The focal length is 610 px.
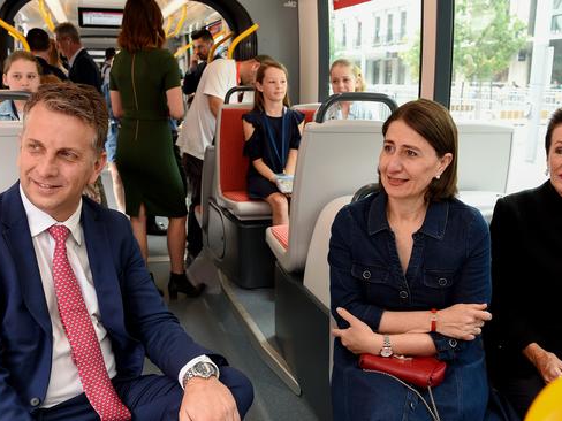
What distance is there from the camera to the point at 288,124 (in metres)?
4.08

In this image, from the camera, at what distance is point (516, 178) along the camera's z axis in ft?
11.3

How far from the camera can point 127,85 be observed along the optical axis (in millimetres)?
3587

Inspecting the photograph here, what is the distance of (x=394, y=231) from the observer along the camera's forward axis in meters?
1.80

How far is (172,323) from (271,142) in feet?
7.75

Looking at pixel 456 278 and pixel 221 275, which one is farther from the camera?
pixel 221 275

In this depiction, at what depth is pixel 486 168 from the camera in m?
3.11

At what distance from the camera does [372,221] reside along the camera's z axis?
179 centimetres

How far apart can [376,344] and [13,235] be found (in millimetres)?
1000

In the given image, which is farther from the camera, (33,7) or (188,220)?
(33,7)

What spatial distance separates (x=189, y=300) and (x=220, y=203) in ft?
2.36

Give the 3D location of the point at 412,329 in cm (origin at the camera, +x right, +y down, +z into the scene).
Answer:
(38, 34, 172)

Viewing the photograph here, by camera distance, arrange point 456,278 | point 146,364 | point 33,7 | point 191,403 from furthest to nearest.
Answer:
point 33,7, point 146,364, point 456,278, point 191,403

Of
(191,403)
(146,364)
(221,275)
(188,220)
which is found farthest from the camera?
(188,220)

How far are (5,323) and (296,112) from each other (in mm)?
2938

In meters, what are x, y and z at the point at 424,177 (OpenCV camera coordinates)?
(0.42, -0.10, 1.76)

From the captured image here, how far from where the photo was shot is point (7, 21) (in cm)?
652

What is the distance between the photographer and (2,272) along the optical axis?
147cm

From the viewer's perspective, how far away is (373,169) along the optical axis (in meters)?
2.72

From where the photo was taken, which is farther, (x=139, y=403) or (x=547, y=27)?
(x=547, y=27)

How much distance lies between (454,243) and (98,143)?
1.03 metres

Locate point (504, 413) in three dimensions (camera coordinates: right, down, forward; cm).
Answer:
(67, 60, 180)

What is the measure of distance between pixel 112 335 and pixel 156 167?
2160 mm
